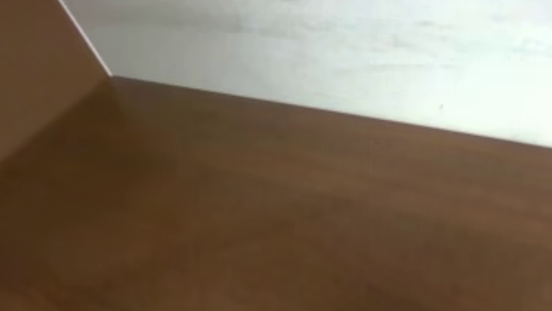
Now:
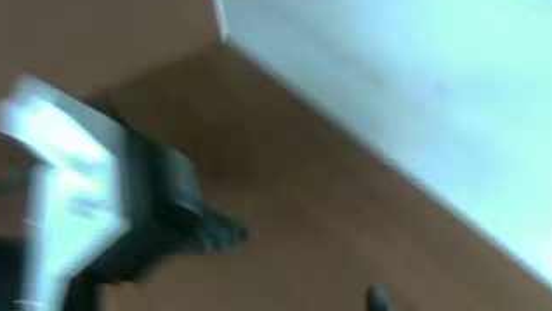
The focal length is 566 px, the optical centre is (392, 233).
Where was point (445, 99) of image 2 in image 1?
[292, 0]
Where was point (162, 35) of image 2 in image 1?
[47, 90]
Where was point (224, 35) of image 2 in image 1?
[109, 73]
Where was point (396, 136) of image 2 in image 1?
[278, 71]
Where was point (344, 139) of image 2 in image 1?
[240, 103]
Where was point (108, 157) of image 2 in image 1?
moved
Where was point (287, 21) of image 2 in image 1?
[146, 20]
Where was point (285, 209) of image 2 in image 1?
[199, 175]
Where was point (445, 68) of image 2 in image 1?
out of view
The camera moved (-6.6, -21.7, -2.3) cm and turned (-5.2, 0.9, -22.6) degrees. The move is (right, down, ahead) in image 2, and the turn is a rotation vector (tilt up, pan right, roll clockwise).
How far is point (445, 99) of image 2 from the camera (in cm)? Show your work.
Same point in image 1: (292, 0)
Lens distortion: small
Corrected for the turn = (292, 0) rotated by (5.2, -0.9, 22.6) degrees = (391, -86)
Parallax in y = -86 − 99 = -185 px
Pixels from centre = -86 − 233 = -319 px
Depth = (focal length × move down − pixels from centre × move ahead) ÷ parallax = (566 × (-21.7) − (-319) × (-2.3)) ÷ (-185) = (-12282.2 − 733.7) ÷ (-185) = -13015.9 ÷ (-185) = 70.4 cm
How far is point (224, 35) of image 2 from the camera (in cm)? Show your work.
Same point in image 1: (109, 73)
Lens distortion: small
Corrected for the turn = (109, 73) rotated by (5.2, -0.9, 22.6) degrees = (184, -89)
Parallax in y = -89 − 35 = -124 px
Pixels from centre = -89 − 233 = -322 px
Depth = (focal length × move down − pixels from centre × move ahead) ÷ parallax = (566 × (-21.7) − (-322) × (-2.3)) ÷ (-124) = (-12282.2 − 740.6) ÷ (-124) = -13022.8 ÷ (-124) = 105.0 cm
